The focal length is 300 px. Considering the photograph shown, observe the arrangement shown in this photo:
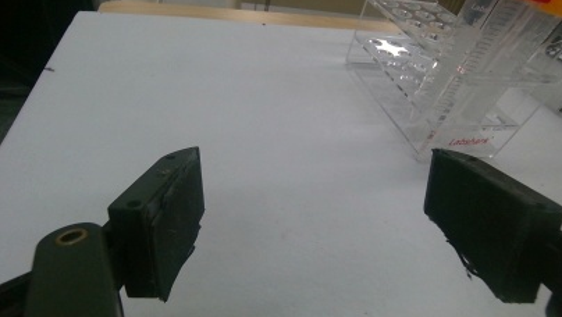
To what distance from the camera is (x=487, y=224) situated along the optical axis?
7.7 cm

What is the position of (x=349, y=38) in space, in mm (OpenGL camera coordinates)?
(89, 156, -389)

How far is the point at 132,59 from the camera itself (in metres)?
0.27

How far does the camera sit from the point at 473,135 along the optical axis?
22.3cm

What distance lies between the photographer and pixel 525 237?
0.07 m

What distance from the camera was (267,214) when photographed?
173 mm

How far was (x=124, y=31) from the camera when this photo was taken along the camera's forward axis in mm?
302

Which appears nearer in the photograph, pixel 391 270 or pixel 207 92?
pixel 391 270

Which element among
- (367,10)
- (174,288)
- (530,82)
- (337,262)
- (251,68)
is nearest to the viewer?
(174,288)

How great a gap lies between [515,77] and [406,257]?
0.455 ft

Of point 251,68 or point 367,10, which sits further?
point 367,10

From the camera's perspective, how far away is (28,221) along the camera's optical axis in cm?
14.6

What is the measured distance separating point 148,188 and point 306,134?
17.1 cm

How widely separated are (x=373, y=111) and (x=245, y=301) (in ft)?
0.65

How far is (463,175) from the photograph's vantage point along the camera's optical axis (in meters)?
0.09

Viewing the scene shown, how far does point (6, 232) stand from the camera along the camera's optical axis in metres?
0.14

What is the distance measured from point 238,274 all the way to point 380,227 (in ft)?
0.29

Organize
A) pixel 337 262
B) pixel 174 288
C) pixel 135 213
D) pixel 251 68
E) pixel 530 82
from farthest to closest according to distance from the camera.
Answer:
pixel 251 68 → pixel 530 82 → pixel 337 262 → pixel 174 288 → pixel 135 213

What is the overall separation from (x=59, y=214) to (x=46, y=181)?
2.6 centimetres

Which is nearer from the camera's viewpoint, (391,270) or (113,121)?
(391,270)

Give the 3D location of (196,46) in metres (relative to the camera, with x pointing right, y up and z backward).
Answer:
(-0.085, 0.113, -0.305)

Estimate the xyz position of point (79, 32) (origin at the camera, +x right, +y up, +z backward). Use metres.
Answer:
(-0.192, 0.120, -0.287)

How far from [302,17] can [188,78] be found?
0.949 ft
